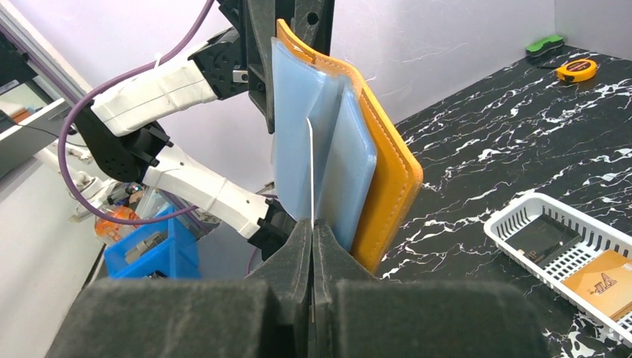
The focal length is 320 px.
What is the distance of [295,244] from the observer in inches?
4.22

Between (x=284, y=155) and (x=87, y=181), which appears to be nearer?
(x=284, y=155)

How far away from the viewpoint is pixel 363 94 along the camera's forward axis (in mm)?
130

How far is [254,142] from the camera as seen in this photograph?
2.719 ft

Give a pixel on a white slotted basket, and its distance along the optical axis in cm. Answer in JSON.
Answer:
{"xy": [566, 246], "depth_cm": 43.6}

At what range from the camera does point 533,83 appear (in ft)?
2.389

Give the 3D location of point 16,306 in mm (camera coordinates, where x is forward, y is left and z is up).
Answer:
(1839, 1725, -710)

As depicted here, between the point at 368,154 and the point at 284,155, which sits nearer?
the point at 368,154

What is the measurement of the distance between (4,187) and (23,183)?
144 mm

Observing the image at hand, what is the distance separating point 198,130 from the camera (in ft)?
2.573

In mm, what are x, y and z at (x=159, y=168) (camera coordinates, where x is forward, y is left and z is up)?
(483, 236, 20)

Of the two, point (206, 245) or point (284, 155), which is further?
point (206, 245)

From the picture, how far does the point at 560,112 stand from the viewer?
0.628 m

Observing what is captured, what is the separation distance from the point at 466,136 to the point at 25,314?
247.7cm

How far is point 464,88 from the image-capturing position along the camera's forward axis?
2.741 ft

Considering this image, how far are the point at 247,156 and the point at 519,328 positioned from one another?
0.847m

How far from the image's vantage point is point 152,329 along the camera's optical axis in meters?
0.030

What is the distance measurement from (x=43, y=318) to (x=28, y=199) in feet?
2.953
